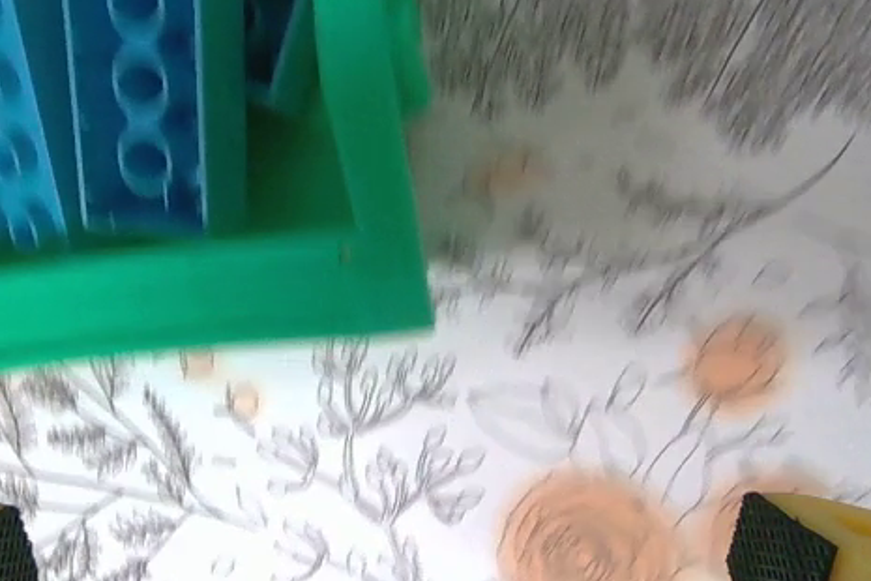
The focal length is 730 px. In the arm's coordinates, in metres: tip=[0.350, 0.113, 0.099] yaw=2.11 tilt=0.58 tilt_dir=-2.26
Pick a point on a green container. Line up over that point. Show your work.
Green container: pixel (368, 87)
Where the gripper would land: (455, 439)
Gap right in the picture: about -0.004 m
Gap up in the picture: about 0.063 m
Picture right, in the arm's axes = (cos(yaw), sin(yaw)) = (cos(2.11), sin(2.11)) = (-0.513, 0.858)
Picture up, in the arm's axes = (-sin(yaw), cos(yaw)) = (-0.858, -0.513)
Move = gap right * picture right + gap up * picture up = -0.004 * (-0.513, 0.858) + 0.063 * (-0.858, -0.513) = (-0.052, -0.036) m
Target = tip + move = (0.350, 0.113) + (-0.052, -0.036) = (0.298, 0.077) m
Length of the move = sqrt((-0.052)^2 + (-0.036)^2) = 0.063 m
Lined up before moving (within 0.02 m)? 0.063 >= 0.02, so no
